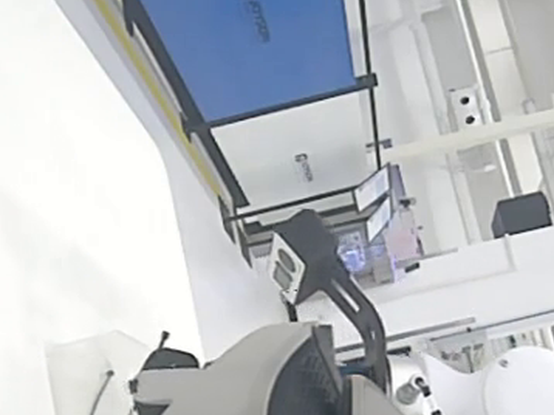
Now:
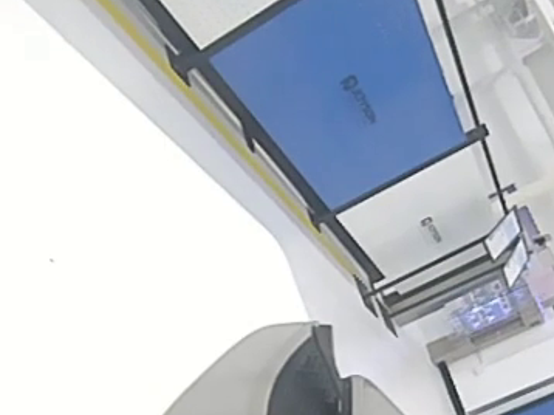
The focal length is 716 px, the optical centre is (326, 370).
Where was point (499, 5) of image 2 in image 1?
out of view
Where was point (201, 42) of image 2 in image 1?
out of view
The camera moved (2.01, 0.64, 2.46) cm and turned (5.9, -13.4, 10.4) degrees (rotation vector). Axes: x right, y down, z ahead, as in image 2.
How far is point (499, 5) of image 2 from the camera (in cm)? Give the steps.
Same point in image 1: out of view, so can't triangulate
Depth by eye ~ 461.1 cm
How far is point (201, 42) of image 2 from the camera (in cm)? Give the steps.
Same point in image 1: out of view, so can't triangulate
Depth by eye ~ 248.9 cm
